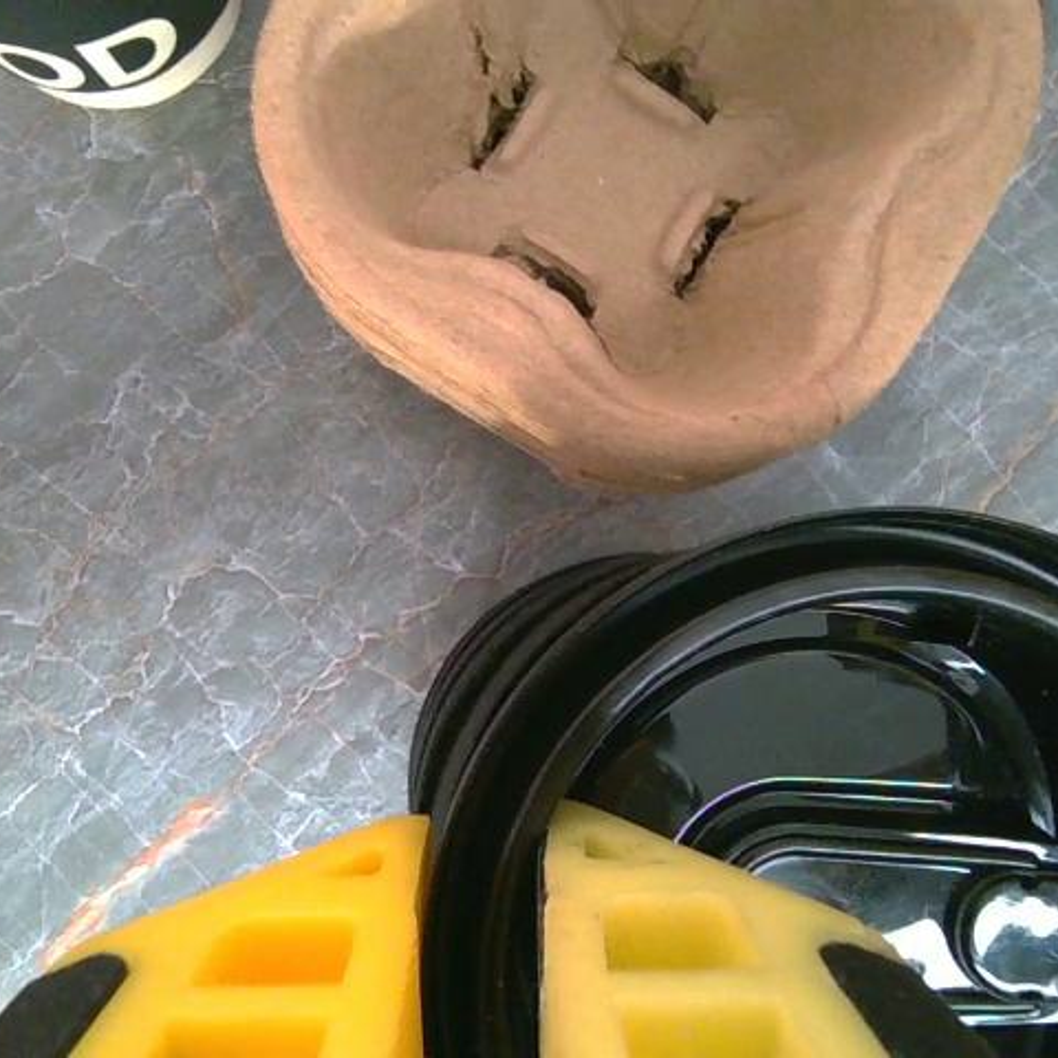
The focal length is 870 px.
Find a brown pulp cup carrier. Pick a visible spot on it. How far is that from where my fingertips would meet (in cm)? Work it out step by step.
Where the fingertips would meet: pixel (493, 852), depth ≈ 9.4 cm
Brown pulp cup carrier: pixel (653, 232), depth ≈ 16.5 cm
Ahead = object depth − fingertip depth = 16.5 − 9.4 = 7.1 cm
Right of the fingertips ≈ 3.1 cm
Down from the fingertips ≈ -9.2 cm
Straight-line distance = √(ahead² + right² + down²) = √(7.1² + 3.1² + (-9.2)²) = 12.0 cm
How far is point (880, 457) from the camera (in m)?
0.20
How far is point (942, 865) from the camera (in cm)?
10.4
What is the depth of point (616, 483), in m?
0.13
